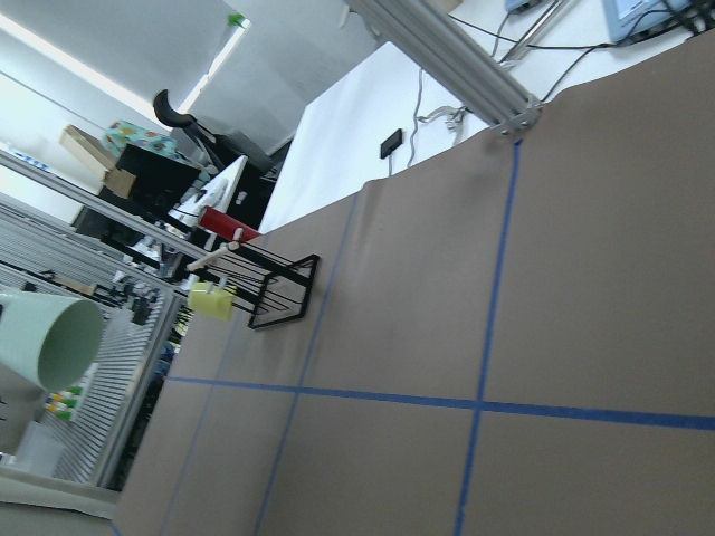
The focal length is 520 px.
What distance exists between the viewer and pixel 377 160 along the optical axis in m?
1.23

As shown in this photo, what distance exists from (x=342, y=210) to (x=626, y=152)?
57.9 cm

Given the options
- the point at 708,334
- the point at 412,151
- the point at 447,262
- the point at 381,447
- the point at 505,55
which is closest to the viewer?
the point at 708,334

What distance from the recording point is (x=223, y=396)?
1.09 metres

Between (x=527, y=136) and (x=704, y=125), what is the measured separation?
23.0cm

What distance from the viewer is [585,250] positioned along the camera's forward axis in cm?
57.2

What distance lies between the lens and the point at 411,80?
1.28 m

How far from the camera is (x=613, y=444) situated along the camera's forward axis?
0.45 meters

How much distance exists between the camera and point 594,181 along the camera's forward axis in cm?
60.3

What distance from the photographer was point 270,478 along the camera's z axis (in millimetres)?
817

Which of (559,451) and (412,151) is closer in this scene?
(559,451)

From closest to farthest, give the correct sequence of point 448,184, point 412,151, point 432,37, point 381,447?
point 432,37
point 381,447
point 448,184
point 412,151

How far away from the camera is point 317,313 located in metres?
0.95

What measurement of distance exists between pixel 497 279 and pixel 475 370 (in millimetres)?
118

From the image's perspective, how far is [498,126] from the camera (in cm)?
72.7

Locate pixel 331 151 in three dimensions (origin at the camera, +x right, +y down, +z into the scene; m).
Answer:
(-0.077, -0.333, 1.496)

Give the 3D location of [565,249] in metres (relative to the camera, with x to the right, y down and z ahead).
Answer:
(0.239, -0.019, 0.593)

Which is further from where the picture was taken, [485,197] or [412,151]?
[412,151]

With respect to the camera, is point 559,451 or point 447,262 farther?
point 447,262

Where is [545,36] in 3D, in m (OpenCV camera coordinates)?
(0.332, -0.406, 0.908)

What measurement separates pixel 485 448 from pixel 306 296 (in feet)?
1.68

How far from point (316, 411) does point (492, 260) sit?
361 mm

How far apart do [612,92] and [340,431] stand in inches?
22.62
